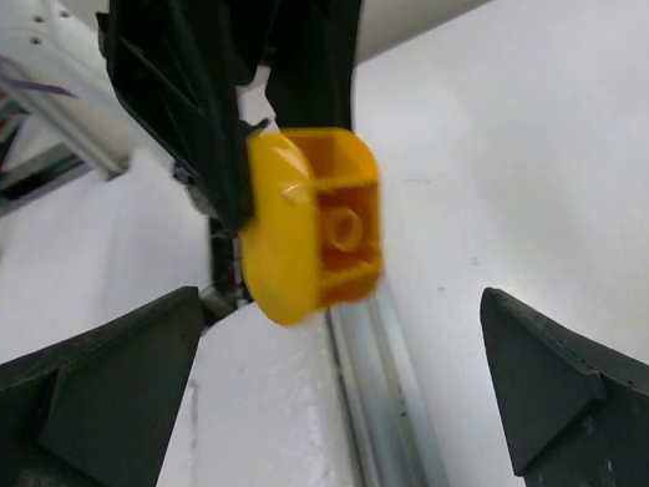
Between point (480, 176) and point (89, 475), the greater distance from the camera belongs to point (480, 176).
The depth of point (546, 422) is 96 millimeters.
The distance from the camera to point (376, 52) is 755 millimeters.
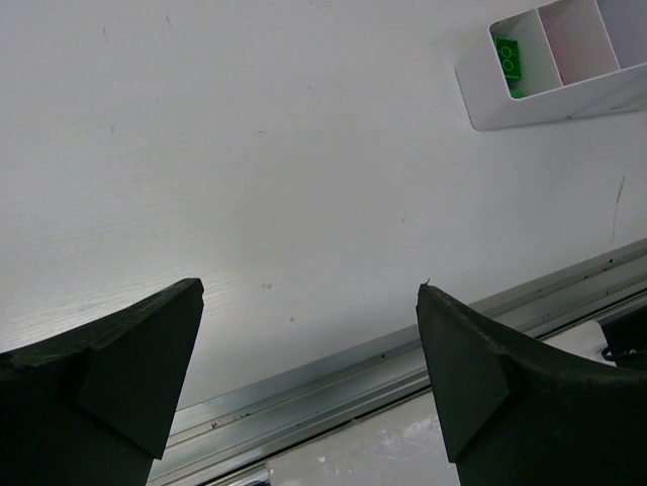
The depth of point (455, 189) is 457 millimeters.
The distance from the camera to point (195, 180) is 389 millimeters.
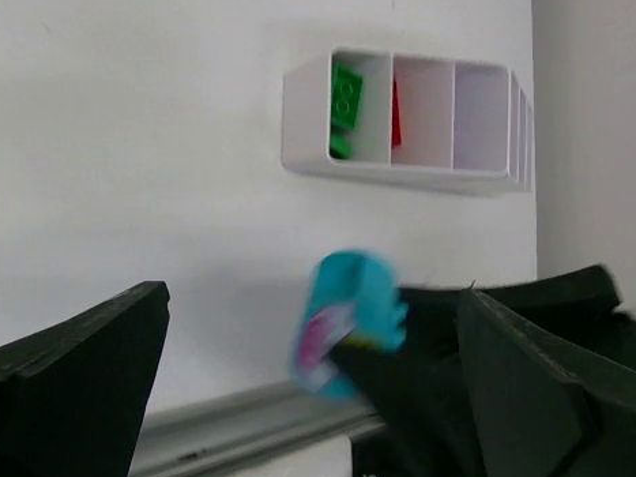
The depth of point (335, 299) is 222 millimeters.
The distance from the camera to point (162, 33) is 413 millimeters.
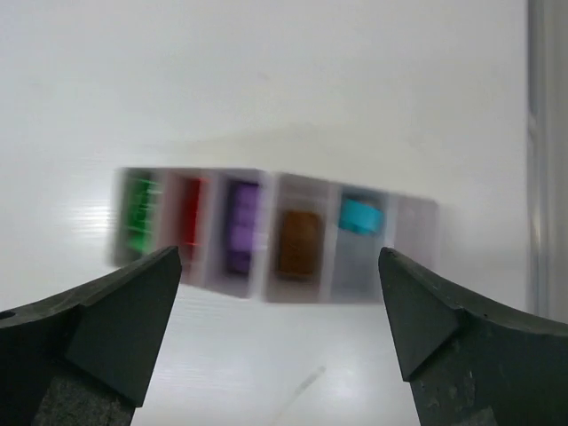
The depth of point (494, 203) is 364 millimeters.
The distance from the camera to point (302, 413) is 364 millimeters.
